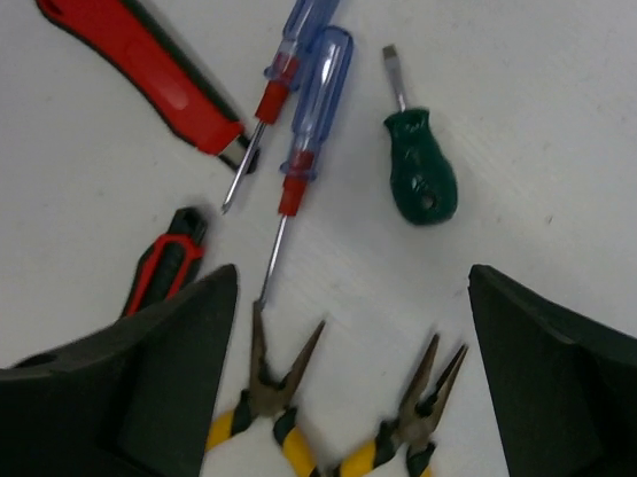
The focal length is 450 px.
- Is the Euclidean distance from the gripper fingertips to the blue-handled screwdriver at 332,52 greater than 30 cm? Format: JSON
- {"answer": false}
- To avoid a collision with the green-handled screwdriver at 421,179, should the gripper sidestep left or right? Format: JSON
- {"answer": "left"}
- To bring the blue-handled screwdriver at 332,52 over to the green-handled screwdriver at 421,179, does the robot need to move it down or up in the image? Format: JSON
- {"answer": "down"}
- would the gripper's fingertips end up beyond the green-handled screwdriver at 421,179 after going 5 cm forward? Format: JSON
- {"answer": false}
